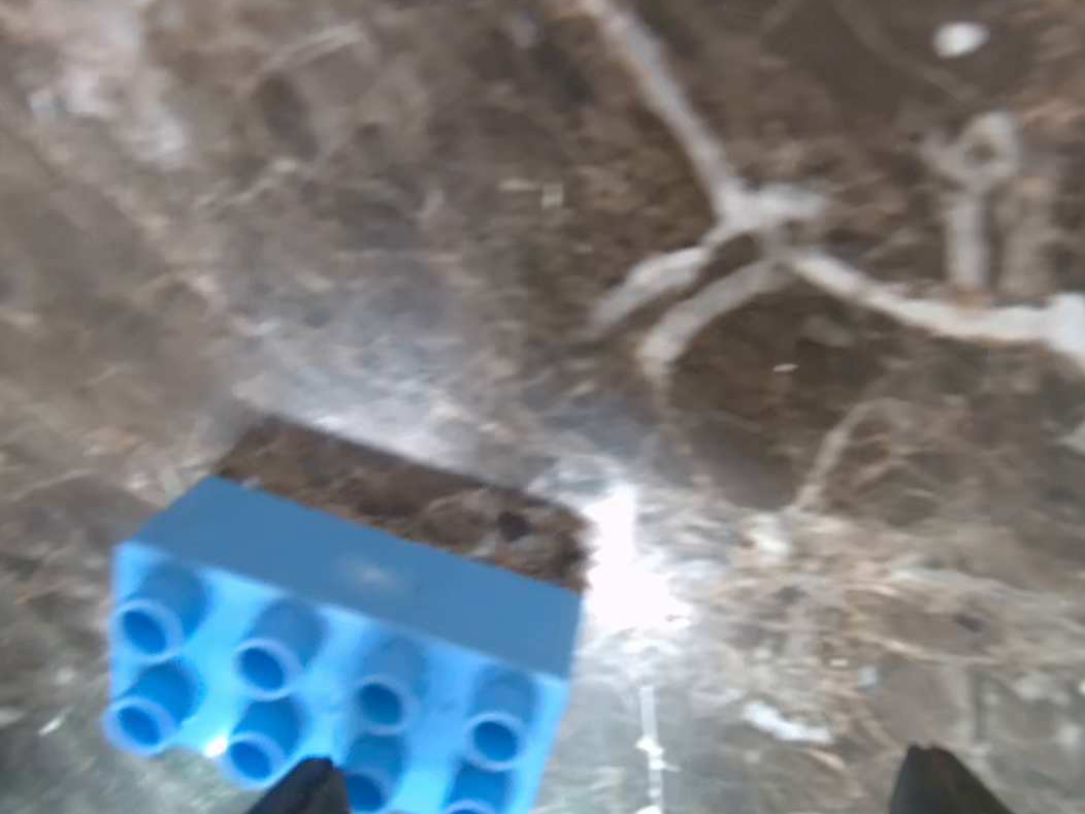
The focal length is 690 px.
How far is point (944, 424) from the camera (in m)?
0.100
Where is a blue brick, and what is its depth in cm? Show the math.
Position in the image: (300, 633)
Edges: (114, 596), (555, 732)
Size in pixels = sqrt((555 - 114)^2 + (732 - 596)^2) = 461 px
Physical size: about 6.2 cm
Distance = focal length * physical size / size in pixels = 690 * 6.2 / 461 = 9.3 cm
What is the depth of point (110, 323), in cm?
10.3
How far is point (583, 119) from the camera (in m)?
0.090
